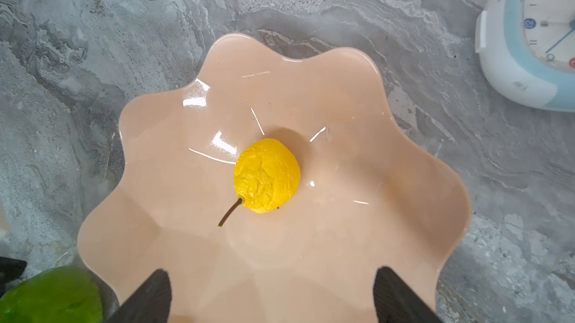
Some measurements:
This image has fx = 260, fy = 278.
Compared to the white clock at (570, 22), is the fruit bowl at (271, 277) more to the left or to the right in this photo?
left
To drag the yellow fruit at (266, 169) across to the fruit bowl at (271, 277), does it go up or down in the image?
down
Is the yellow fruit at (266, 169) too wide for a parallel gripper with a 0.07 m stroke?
no
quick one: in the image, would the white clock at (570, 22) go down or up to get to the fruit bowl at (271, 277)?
down
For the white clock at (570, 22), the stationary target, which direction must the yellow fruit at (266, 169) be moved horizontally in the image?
right
